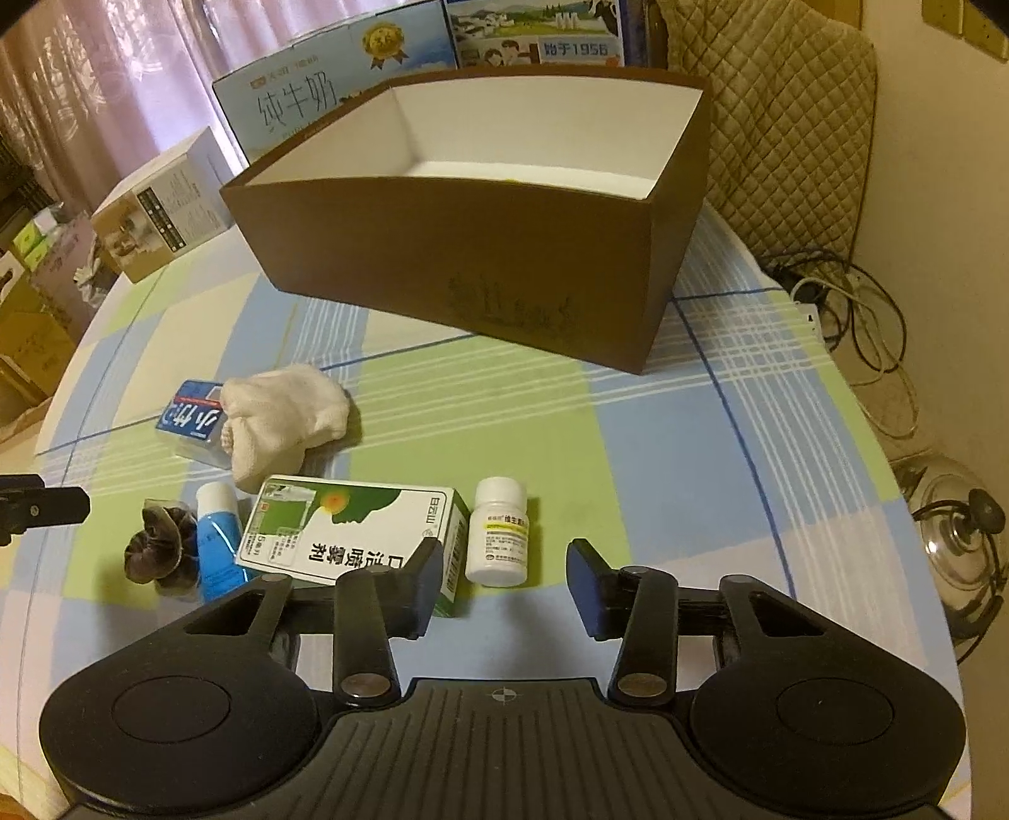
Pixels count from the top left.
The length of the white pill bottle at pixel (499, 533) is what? 0.051 m.
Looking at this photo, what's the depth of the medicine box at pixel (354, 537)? 0.210 m.
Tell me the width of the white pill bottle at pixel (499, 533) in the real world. 0.027 m.
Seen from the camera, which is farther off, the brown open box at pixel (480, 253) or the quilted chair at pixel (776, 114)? The quilted chair.
